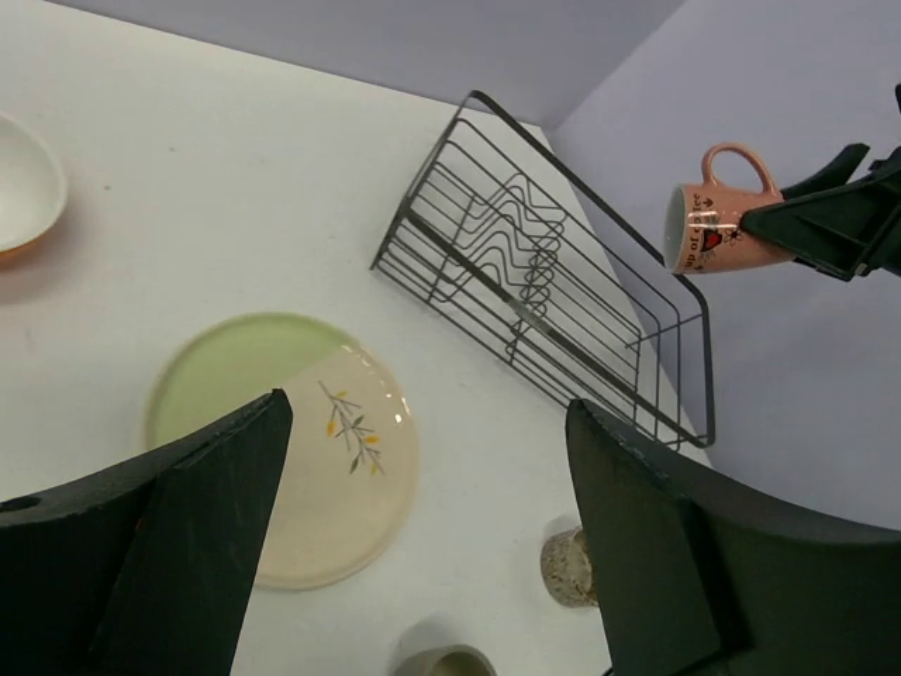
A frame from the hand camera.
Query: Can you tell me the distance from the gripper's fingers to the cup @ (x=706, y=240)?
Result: About 332 mm from the cup @ (x=706, y=240).
